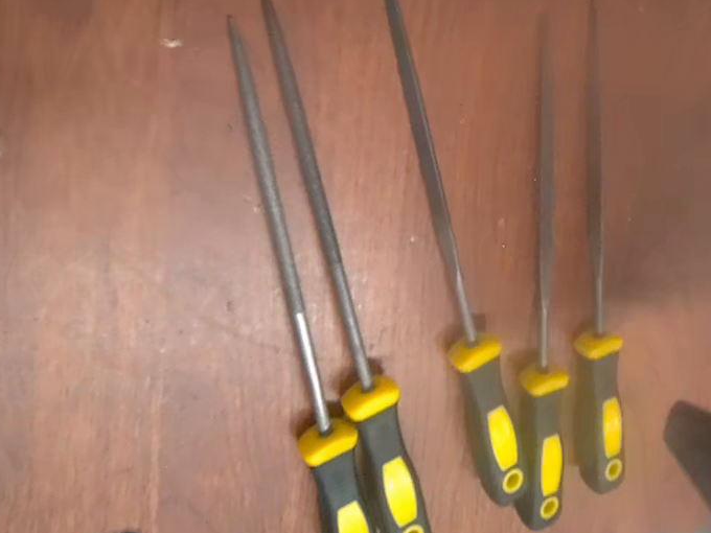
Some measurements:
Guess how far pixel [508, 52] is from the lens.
Approx. 20.9 centimetres.
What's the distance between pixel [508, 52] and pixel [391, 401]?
Approx. 10.7 centimetres.
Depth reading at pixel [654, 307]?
Approx. 27.1 centimetres.
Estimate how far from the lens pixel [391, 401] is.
Approx. 22.5 centimetres.
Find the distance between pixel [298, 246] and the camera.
Approx. 21.0 centimetres.
